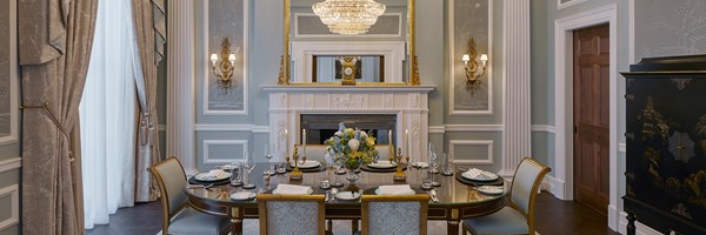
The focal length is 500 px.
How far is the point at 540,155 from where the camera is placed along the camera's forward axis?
624 centimetres

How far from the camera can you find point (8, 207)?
3230 millimetres

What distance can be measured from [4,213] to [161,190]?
1008 millimetres

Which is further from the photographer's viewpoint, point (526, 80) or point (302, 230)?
point (526, 80)

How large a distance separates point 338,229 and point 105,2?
3134 mm

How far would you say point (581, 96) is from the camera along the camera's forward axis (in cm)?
554

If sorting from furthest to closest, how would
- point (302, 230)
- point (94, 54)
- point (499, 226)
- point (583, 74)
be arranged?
point (583, 74), point (94, 54), point (499, 226), point (302, 230)

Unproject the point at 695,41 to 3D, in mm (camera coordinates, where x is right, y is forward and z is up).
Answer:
(2411, 3521, 533)

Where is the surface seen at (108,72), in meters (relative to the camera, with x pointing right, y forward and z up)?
(-2.43, 4.99, 0.45)

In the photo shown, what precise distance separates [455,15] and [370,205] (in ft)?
13.6

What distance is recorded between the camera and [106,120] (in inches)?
196

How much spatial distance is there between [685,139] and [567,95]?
2869mm

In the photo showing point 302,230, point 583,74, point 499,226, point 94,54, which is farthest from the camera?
point 583,74

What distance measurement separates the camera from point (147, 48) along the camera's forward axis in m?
5.38

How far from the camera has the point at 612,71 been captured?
15.3ft

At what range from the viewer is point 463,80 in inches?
245

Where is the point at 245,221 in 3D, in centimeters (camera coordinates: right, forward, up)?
(-103, 479, -100)

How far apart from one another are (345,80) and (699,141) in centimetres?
383

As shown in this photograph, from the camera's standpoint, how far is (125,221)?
4.75 meters

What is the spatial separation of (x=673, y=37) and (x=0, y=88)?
4660 millimetres

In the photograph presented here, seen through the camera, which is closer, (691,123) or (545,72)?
(691,123)

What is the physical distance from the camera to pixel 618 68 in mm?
4535

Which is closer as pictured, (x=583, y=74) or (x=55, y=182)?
(x=55, y=182)
